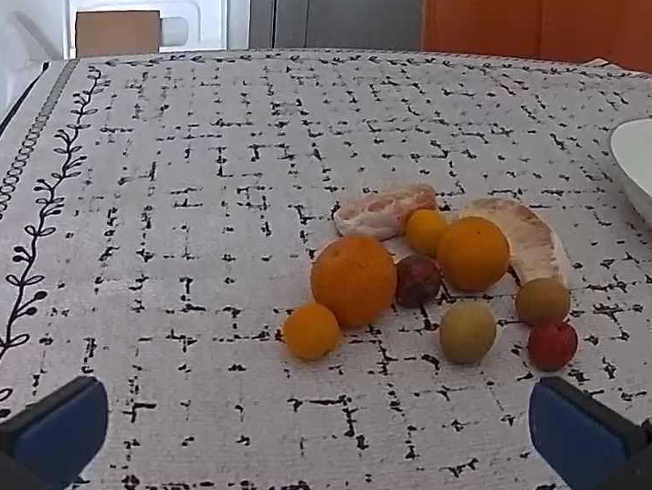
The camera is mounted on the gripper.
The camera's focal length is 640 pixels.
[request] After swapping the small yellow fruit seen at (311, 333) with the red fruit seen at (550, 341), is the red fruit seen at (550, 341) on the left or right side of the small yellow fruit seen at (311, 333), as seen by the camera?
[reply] left
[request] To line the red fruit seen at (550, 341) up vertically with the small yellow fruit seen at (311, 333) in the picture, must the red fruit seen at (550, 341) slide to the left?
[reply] yes
